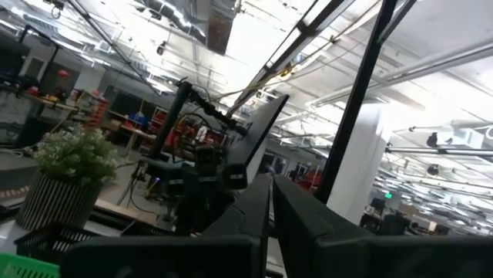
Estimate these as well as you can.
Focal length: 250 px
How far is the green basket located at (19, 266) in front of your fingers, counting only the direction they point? 17 centimeters
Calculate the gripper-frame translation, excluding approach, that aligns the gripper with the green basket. left 33 centimeters and down 23 centimeters
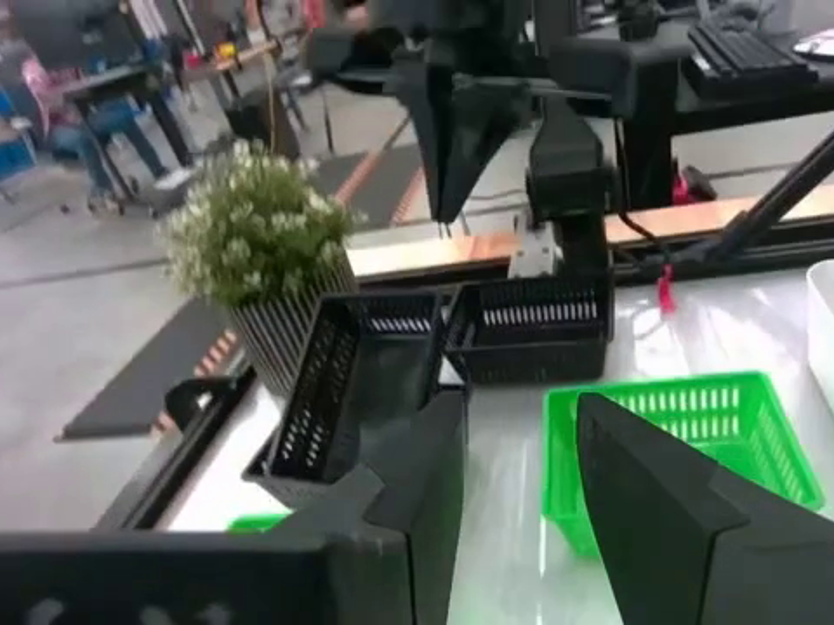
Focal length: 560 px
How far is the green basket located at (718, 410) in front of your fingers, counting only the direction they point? 25 centimeters
